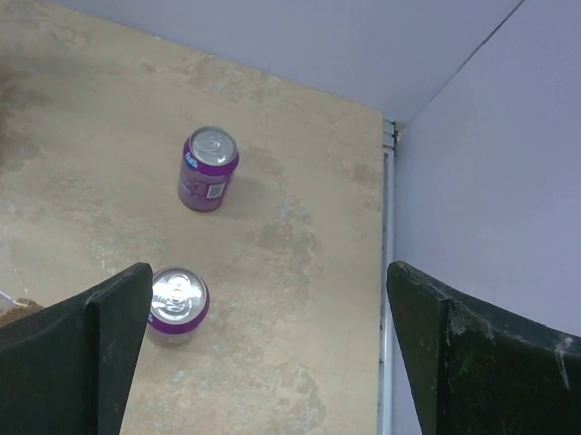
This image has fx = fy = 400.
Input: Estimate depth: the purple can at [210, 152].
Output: 437 millimeters.
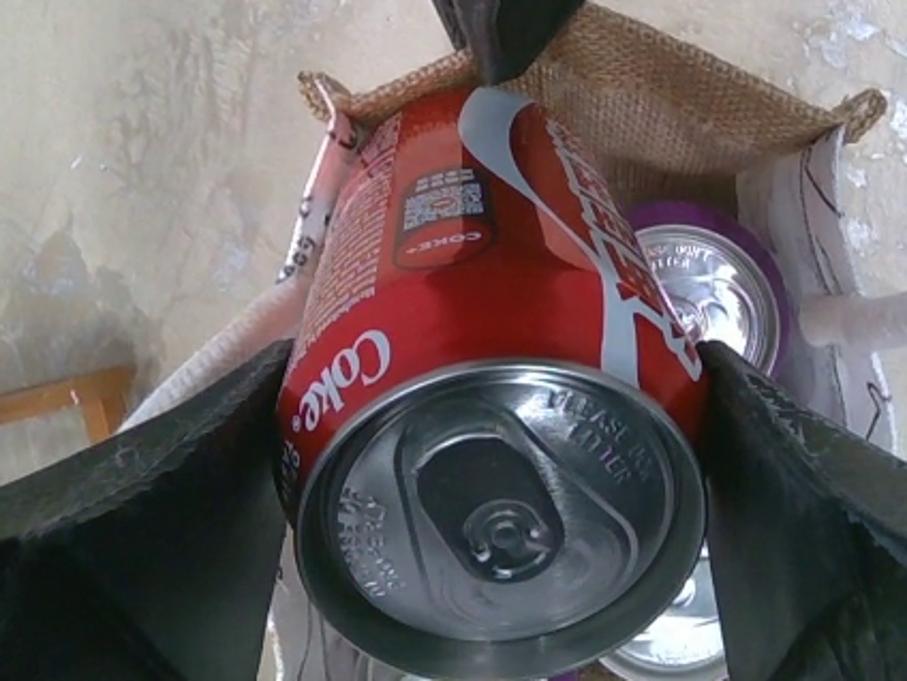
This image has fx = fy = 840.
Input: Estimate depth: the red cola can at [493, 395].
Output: 102 millimeters.
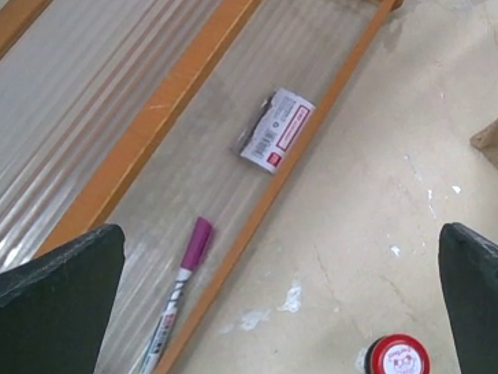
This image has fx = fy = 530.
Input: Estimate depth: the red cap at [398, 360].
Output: 318 millimeters.
